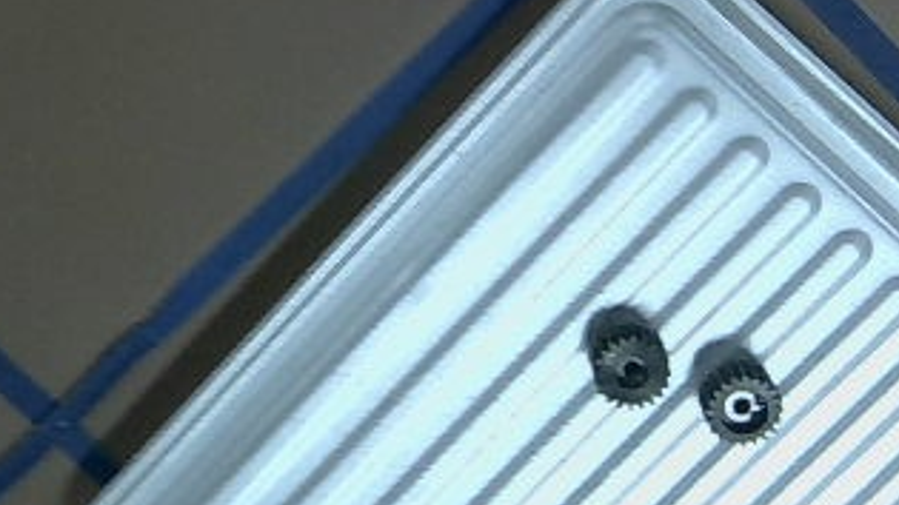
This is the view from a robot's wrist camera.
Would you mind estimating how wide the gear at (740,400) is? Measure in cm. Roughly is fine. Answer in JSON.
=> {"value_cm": 2}
